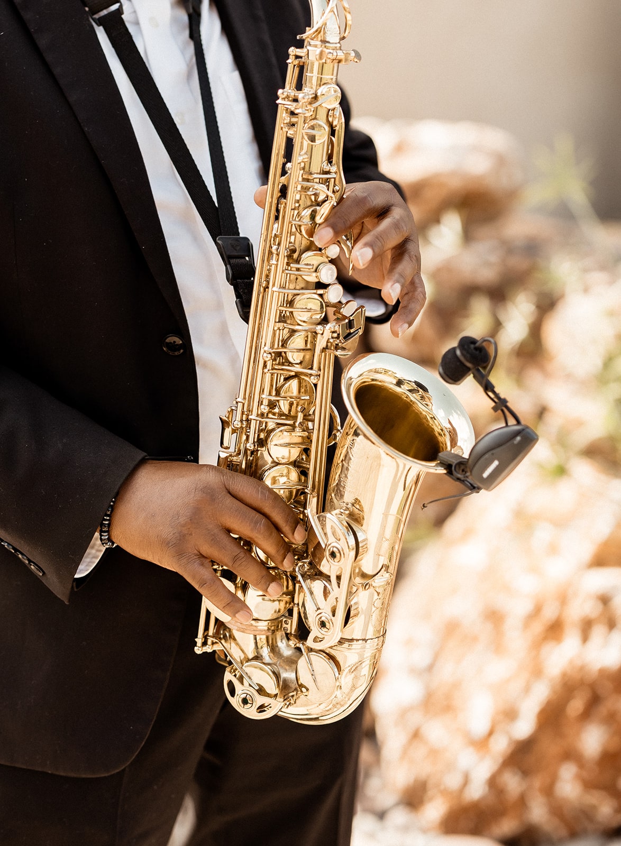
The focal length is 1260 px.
The clip-on microphone is at a depth of 39.6 inches.
The direct distance between the beaded bracelet at (107, 526) and the clip-on microphone at (496, 441) works out to 12.8 inches.
From the viewpoint of this photo, the strap buckle is 43.0 inches away.
A grasp on the clip-on microphone requires a jaw opening of about 2.7 inches.
Taking its longest dimension, the strap buckle measures about 3.0 inches.
Side to side, the width of the strap buckle is about 1.0 inches.
The camera depth at the beaded bracelet is 40.9 inches.
